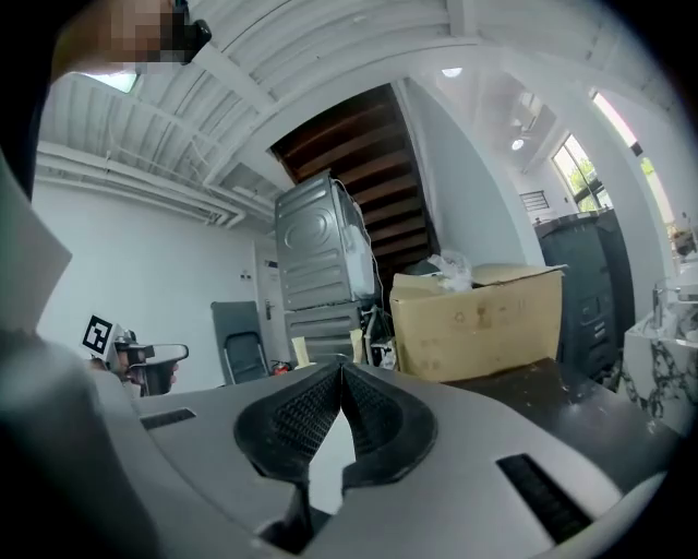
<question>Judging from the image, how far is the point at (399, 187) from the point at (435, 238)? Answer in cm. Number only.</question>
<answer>97</answer>
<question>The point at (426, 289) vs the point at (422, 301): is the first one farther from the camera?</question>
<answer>Yes.</answer>
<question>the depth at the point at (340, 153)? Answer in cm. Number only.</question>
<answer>140</answer>
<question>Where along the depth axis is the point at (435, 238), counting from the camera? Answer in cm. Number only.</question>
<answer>215</answer>
